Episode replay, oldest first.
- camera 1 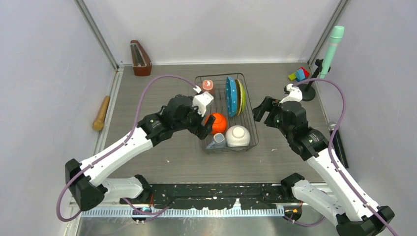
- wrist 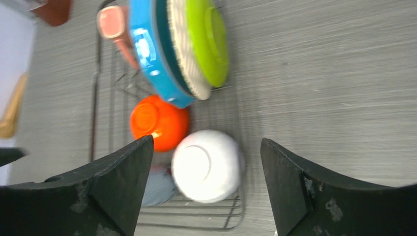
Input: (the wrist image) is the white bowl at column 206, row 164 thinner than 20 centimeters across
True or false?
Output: True
